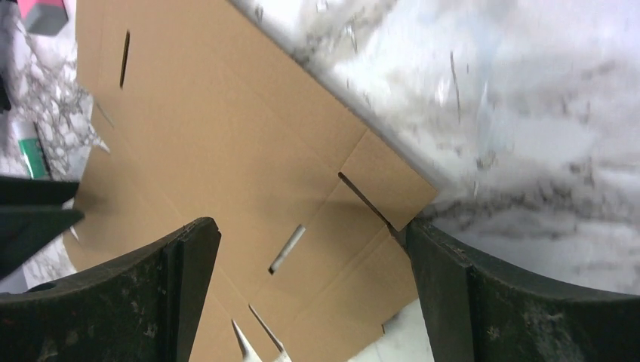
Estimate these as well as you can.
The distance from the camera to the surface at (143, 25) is 22.9 cm.
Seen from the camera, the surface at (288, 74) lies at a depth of 16.9 cm.
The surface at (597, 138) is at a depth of 10.9 cm.
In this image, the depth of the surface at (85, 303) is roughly 6.8 cm.
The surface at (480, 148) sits 13.0 cm from the camera.
